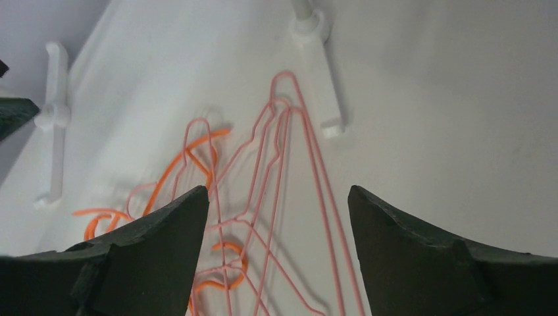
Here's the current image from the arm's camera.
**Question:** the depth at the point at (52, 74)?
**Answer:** Looks like 57.5 centimetres.

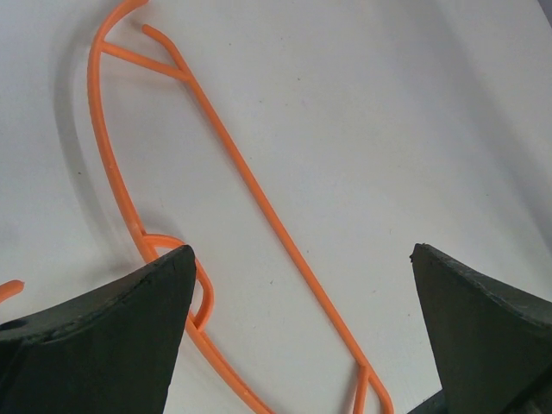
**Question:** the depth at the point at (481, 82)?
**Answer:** Looks like 44.9 centimetres.

